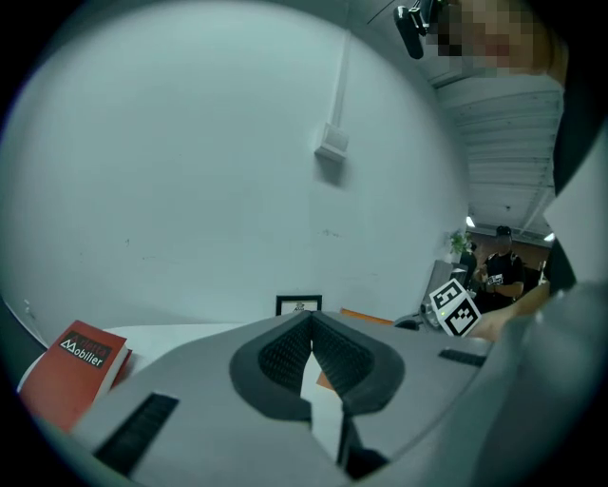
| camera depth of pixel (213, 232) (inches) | 13 |
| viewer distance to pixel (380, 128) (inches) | 18 |
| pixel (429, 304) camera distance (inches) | 8 |
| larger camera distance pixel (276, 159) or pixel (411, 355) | pixel (276, 159) |
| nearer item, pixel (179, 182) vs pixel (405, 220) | pixel (179, 182) |
